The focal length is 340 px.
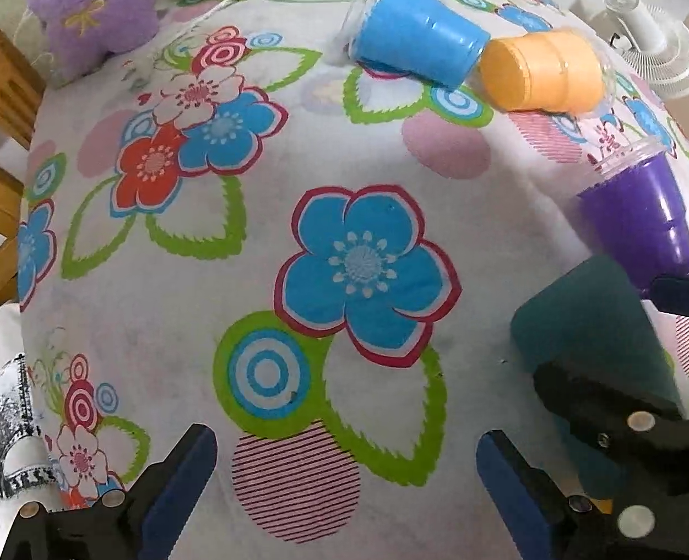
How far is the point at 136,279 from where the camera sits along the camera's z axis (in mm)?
159

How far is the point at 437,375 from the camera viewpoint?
145 millimetres

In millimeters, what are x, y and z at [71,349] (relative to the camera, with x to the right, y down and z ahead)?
(-159, 33, 146)

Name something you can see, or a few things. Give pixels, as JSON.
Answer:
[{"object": "purple plush toy", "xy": [93, 10]}]

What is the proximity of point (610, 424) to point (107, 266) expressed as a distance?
233mm

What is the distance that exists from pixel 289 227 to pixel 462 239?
0.288 feet

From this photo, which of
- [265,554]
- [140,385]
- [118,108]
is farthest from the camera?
[118,108]

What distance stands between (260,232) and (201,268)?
0.035 metres

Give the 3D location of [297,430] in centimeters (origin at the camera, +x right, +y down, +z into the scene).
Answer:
(-2.1, 6.5, 13.7)

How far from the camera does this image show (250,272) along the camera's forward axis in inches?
6.29

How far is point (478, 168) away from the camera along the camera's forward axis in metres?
0.181

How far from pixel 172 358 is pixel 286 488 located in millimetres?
82

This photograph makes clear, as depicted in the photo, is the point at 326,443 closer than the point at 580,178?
Yes

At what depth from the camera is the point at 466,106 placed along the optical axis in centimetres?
19.8

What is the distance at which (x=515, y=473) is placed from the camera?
0.247ft

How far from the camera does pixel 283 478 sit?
13.0 centimetres

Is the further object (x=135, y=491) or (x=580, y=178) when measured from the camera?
(x=580, y=178)

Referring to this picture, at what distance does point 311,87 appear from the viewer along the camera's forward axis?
0.203 metres
